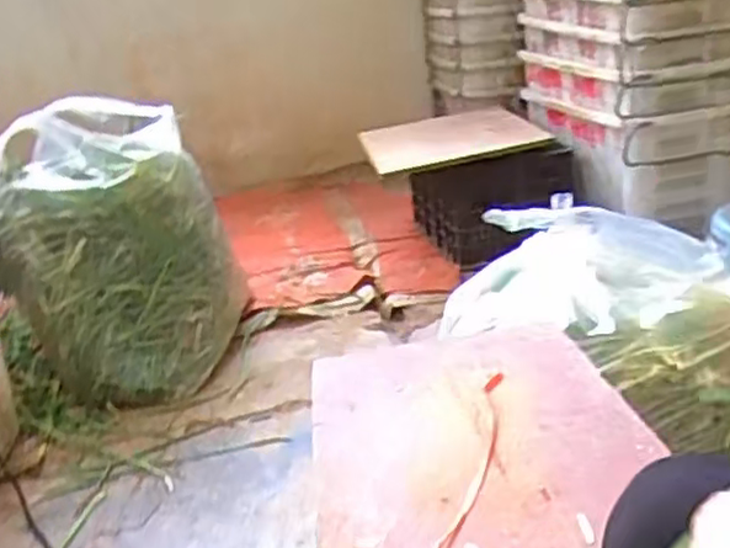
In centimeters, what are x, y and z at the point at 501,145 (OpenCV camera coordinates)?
(33.7, -31.7, 198.6)

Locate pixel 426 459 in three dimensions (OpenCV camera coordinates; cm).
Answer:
(6.0, 18.1, 77.8)

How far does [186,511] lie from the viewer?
1243 millimetres

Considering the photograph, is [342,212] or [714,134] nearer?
[714,134]

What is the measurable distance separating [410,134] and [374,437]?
4.404ft

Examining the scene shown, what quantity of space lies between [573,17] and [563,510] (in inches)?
64.62

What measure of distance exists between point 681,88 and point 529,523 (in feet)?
4.99

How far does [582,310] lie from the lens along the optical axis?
112.8 centimetres

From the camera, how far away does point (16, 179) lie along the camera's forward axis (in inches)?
56.98

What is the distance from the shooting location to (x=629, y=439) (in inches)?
30.46

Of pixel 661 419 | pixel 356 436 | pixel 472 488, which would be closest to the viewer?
pixel 472 488

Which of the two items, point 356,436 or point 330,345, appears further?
point 330,345

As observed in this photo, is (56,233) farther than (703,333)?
Yes

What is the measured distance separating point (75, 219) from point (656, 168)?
1343 mm

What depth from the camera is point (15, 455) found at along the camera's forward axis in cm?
141.8

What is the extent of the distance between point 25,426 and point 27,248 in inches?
13.31

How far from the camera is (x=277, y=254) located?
86.94 inches

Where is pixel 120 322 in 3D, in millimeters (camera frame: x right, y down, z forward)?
(-463, 91, 1494)

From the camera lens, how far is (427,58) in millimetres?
2553

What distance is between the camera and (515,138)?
6.645 feet

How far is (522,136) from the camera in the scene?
6.693ft

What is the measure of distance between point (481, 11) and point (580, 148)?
69.4 cm

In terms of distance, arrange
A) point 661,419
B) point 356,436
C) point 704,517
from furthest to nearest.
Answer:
point 661,419 → point 356,436 → point 704,517
